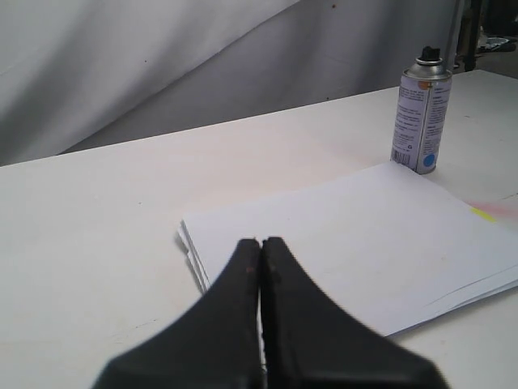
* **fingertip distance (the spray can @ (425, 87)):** 44.6 centimetres
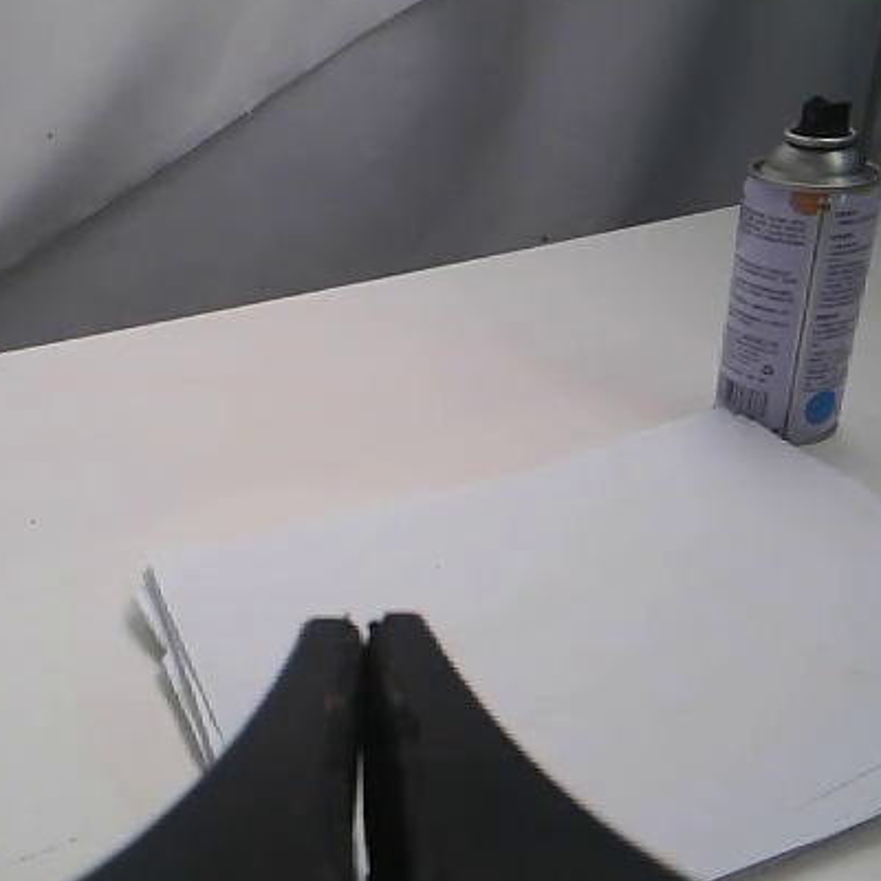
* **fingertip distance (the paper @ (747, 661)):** 31.8 centimetres
